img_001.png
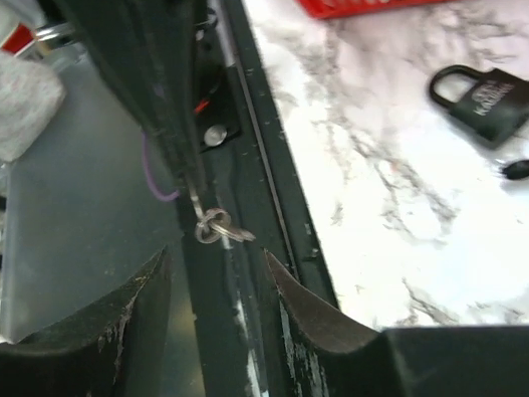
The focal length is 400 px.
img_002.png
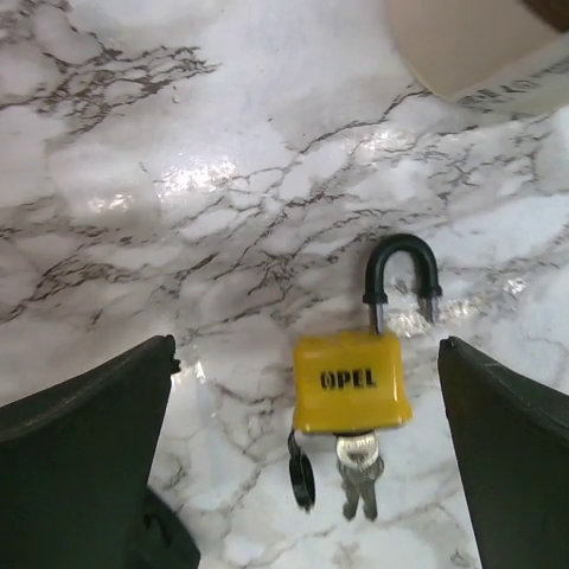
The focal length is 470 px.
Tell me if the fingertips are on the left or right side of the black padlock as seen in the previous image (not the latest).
Left
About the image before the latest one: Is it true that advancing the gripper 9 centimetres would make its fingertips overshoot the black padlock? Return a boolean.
False
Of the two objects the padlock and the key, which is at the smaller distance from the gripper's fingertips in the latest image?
The padlock
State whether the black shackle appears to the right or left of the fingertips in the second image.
Right
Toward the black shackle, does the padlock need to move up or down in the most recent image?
Up
